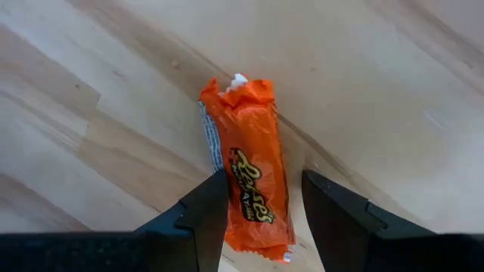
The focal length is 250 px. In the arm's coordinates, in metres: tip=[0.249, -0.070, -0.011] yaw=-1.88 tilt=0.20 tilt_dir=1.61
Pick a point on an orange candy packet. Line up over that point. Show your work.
Orange candy packet: pixel (252, 177)
Spot straight below the gripper: (266, 180)
Error right in the picture ≈ -0.004 m
Error up in the picture ≈ 0.011 m
Picture right, in the arm's axes = (cos(yaw), sin(yaw)) = (cos(-1.88), sin(-1.88)) = (-0.304, -0.953)
Picture up, in the arm's axes = (-sin(yaw), cos(yaw)) = (0.953, -0.304)
Move = error right × picture right + error up × picture up = -0.004 × (-0.304, -0.953) + 0.011 × (0.953, -0.304) = (0.012, 0.000) m
Target = tip + move = (0.249, -0.070) + (0.012, 0.000) = (0.261, -0.070) m
Distance to move = √(0.012² + 0.000²) = 0.012 m
Lined up before the move (within 0.02 m)? 0.012 < 0.02, so yes
